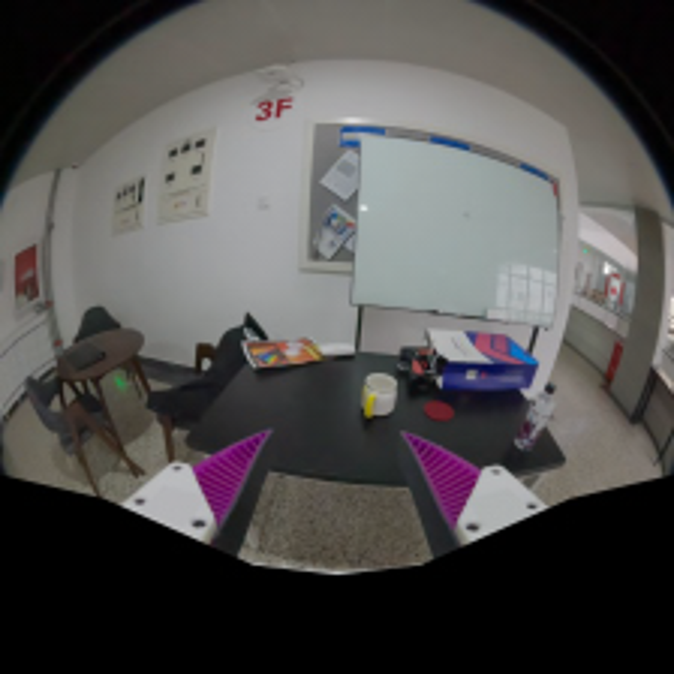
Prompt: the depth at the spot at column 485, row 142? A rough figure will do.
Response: That's 46 in.

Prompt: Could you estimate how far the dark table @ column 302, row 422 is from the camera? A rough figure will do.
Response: Looks like 25 in.

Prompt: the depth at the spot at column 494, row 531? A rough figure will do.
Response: The camera is 2 in from the spot at column 494, row 531.

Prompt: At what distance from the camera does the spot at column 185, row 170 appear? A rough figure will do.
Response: It's about 56 in away.

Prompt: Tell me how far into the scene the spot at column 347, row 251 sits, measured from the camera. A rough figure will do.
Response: Looks like 63 in.

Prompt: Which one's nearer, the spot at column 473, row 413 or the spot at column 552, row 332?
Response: The spot at column 473, row 413, I think.

